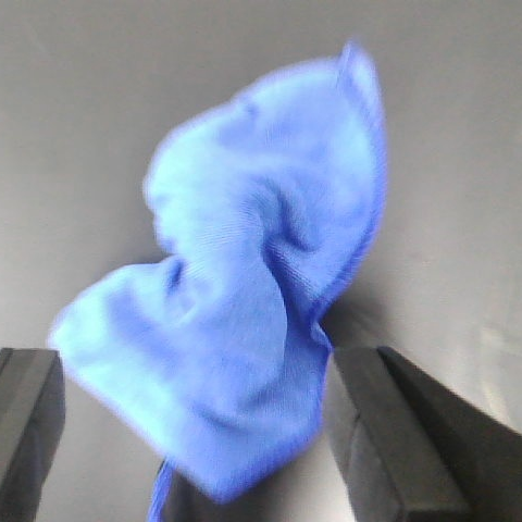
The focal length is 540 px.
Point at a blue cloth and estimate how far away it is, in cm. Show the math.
Position in the image: (203, 347)
Edges: (147, 441), (372, 63)
Size in pixels = sqrt((372 - 147)^2 + (441 - 63)^2) = 440 px
True size: about 19.1 cm
Distance = focal length * true size / size in pixels = 540 * 19.1 / 440 = 23.4 cm
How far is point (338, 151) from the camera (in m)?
0.23
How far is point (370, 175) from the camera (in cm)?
22.5
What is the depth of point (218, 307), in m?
0.22
